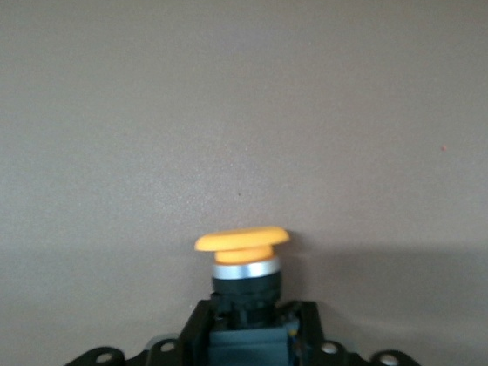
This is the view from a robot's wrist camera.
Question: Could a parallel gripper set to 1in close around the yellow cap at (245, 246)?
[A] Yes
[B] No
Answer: A

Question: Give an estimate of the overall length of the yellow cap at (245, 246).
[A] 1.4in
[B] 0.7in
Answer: A

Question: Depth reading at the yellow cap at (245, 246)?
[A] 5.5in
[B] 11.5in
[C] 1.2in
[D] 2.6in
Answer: A

